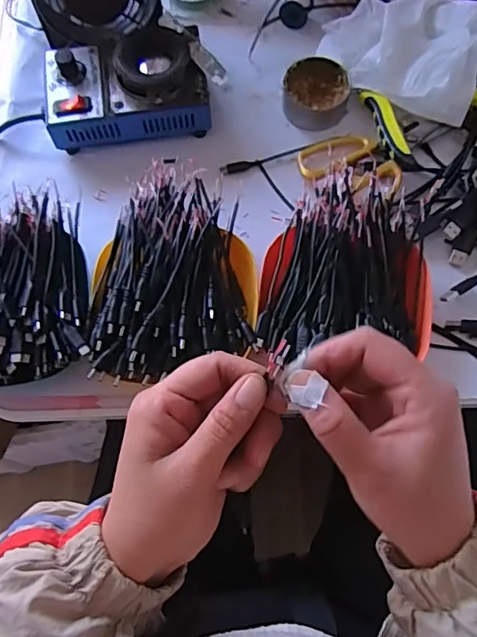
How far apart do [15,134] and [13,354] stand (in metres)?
0.248

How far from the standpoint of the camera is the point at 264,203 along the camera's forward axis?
1.667ft

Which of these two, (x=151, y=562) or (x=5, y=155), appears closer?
(x=151, y=562)

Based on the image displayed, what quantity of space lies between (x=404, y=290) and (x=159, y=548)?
0.940 ft

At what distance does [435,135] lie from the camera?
52.3cm

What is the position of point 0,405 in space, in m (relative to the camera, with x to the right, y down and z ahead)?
(-0.199, 0.074, 0.441)

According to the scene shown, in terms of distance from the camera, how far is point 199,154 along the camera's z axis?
53.5cm

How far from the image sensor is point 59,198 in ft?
1.565

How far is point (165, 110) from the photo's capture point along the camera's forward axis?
50.5cm

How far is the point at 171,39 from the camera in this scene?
50.1 centimetres

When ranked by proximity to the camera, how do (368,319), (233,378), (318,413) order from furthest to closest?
(368,319) → (233,378) → (318,413)

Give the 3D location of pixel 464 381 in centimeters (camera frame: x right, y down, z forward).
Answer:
(18.6, 5.3, 43.4)

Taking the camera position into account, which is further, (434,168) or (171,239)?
(434,168)

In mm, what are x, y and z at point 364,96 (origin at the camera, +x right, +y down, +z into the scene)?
(121, -211, 530)

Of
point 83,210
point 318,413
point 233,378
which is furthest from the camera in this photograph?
point 83,210

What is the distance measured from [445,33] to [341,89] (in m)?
0.102

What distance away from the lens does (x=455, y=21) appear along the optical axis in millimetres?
503

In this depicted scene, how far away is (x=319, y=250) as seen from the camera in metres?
0.429

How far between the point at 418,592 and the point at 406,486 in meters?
0.062

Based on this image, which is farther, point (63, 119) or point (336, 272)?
point (63, 119)

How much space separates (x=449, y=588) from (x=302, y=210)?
0.303m

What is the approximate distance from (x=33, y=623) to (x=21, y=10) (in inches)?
23.04

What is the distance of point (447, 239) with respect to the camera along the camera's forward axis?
1.571 ft
